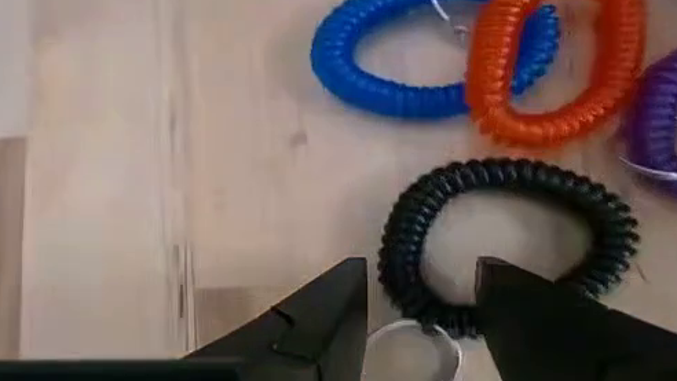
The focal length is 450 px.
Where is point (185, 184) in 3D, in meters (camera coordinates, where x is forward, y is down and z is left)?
(0.126, -0.001, 0.042)

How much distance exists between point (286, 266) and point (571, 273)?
69 mm

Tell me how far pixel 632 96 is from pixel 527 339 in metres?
0.07

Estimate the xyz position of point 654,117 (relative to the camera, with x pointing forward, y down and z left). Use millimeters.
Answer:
(101, -17, -75)

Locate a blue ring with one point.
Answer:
(387, 57)

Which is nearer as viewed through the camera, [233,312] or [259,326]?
[259,326]

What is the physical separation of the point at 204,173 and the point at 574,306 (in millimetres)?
97

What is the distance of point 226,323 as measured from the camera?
0.369 feet

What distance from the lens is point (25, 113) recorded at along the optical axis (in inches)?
5.76

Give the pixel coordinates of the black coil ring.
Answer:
[511,242]

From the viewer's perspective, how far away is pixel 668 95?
0.10m

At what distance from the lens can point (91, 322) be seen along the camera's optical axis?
0.12m

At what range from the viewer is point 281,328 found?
67 mm

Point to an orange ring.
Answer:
[559,44]

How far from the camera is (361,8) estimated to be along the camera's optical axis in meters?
0.12

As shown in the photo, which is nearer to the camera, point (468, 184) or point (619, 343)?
point (619, 343)

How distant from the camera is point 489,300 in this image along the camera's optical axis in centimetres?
9.2

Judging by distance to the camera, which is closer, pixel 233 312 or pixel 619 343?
pixel 619 343

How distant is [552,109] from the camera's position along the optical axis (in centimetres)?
11.4
